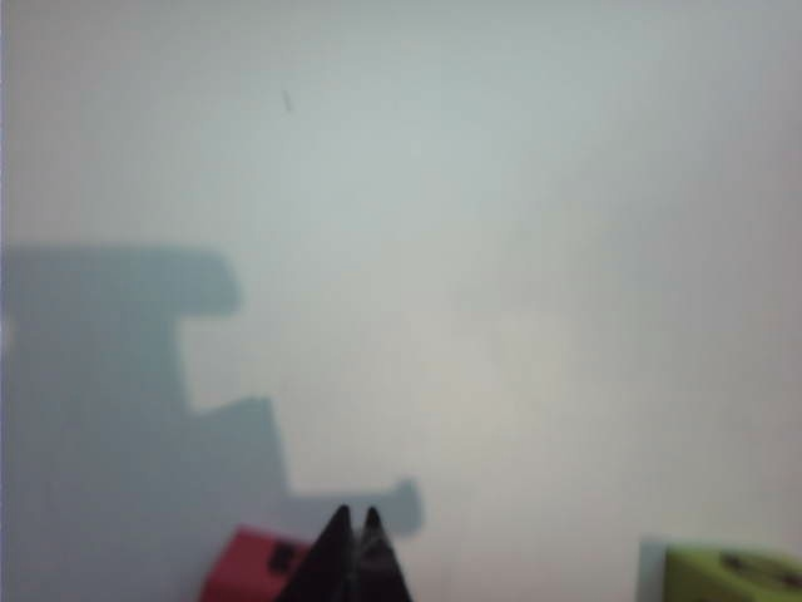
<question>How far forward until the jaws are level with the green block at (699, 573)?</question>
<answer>6.5 centimeters more.</answer>
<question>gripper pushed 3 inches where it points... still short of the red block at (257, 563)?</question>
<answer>no</answer>
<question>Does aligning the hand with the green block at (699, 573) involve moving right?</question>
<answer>yes</answer>
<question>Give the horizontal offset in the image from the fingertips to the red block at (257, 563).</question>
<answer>4.1 centimeters left.</answer>
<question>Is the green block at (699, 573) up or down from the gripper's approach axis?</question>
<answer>Move down.</answer>
